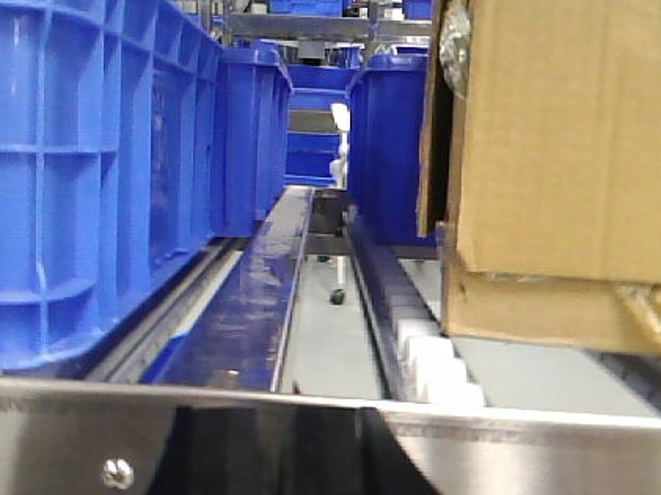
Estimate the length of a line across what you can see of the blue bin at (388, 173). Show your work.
Physical size ~ 17.3 cm
Endpoints: (385, 55), (391, 243)
Size in the image = sqrt((391 - 385)**2 + (243 - 55)**2) = 188 px
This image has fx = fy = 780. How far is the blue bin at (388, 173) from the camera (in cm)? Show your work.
Distance from the camera = focal length * physical size / size in the image = 780 * 17.3 / 188 = 71.8 cm
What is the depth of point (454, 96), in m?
0.392
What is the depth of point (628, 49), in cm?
35.8
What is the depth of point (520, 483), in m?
0.225
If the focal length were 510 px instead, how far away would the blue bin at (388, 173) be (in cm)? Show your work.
Distance from the camera = focal length * physical size / size in the image = 510 * 17.3 / 188 = 46.9 cm
